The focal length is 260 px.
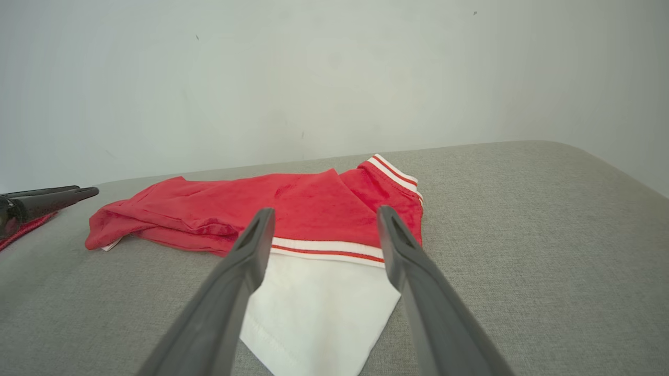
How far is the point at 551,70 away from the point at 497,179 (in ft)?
1.303

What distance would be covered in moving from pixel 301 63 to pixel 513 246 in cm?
53.4

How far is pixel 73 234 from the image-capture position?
357 mm

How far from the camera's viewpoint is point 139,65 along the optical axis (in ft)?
1.932

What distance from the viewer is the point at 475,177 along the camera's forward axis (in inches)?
13.07

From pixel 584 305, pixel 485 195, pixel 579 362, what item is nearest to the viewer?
pixel 579 362

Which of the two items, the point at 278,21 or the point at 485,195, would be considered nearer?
the point at 485,195

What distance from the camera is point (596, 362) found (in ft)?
0.485

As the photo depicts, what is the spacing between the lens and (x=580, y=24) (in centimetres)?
46.4

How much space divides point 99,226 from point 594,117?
0.938 metres

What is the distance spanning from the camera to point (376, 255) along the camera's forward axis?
221mm

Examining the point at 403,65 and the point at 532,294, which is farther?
the point at 403,65

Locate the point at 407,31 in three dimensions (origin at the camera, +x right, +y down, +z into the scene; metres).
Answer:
(0.146, -0.355, 0.505)

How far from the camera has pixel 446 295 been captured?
0.070m

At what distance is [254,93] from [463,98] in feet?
1.557

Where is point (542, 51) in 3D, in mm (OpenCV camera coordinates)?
(418, -317, 497)

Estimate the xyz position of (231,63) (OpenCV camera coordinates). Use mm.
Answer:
(-233, -326, 569)

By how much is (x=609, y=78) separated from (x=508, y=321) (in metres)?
0.661

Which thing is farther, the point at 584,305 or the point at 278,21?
the point at 278,21

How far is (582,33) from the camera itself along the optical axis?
0.472 m

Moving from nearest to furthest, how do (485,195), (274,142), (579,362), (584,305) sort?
1. (579,362)
2. (584,305)
3. (485,195)
4. (274,142)

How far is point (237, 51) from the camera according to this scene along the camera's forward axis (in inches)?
21.85

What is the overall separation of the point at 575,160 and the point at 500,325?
326mm
